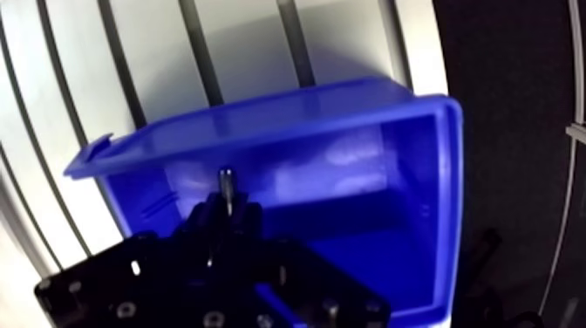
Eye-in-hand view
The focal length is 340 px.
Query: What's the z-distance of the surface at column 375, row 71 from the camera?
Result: It's roughly 16.3 cm from the lens.
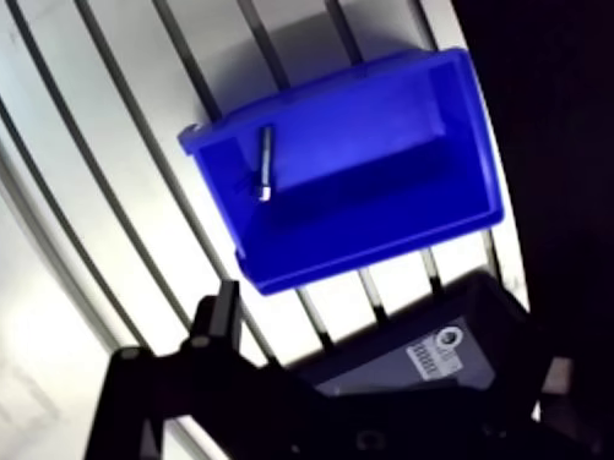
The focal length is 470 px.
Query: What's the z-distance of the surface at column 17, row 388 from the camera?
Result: It's roughly 40.2 cm from the lens.
